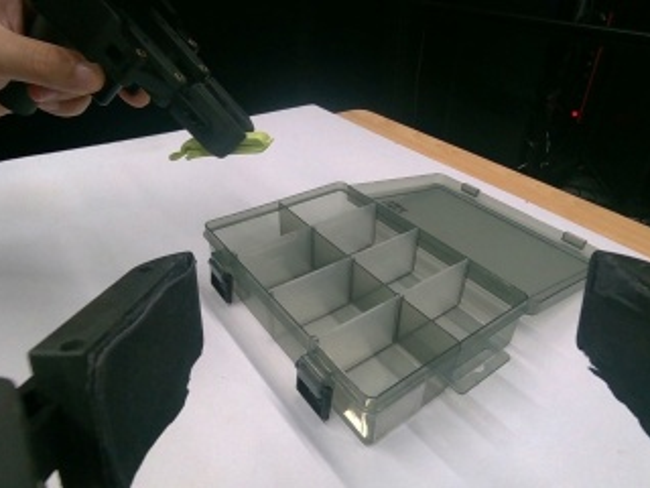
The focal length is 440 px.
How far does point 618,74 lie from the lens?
1.55 metres

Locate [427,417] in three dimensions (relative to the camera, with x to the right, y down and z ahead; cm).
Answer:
(5.7, 9.6, 24.1)

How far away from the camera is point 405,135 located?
65.7 centimetres

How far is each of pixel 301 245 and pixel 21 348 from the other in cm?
19.0

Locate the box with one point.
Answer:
(368,295)

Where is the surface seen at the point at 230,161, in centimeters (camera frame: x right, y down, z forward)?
(-11.1, -9.8, 52.9)

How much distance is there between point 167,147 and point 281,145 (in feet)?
0.46

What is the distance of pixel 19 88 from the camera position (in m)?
0.26

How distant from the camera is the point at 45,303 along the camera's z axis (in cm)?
32.2

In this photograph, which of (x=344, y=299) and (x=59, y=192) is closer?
(x=344, y=299)

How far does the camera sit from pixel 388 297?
275 mm

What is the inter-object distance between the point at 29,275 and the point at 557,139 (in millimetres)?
2038

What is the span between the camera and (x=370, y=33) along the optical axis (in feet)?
4.62

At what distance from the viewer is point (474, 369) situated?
8.80 inches

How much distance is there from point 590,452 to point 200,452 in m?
0.20

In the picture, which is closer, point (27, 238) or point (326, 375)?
point (326, 375)

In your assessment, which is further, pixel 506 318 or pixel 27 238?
pixel 27 238

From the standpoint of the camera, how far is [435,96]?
1617mm
